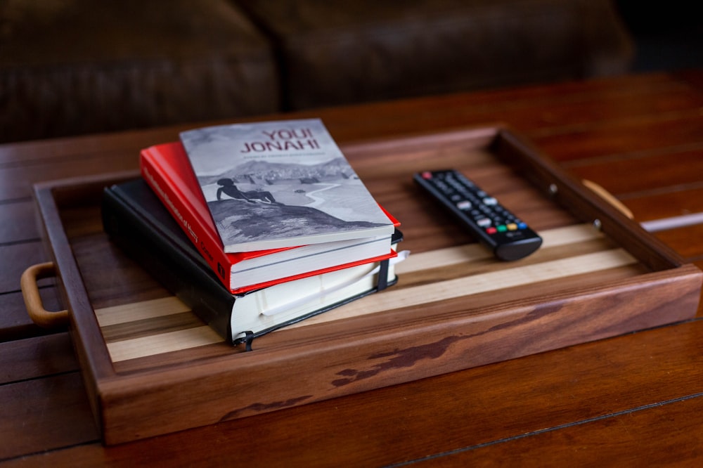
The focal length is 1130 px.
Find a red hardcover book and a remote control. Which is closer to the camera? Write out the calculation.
Red hardcover book: at (243, 264), depth: about 82.0 cm
Remote control: at (481, 214), depth: about 100.1 cm
Compare the depths: 82.0 < 100.1
Answer: red hardcover book
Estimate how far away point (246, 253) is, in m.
0.816
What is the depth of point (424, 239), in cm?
99.5
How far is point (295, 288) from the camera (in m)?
0.855
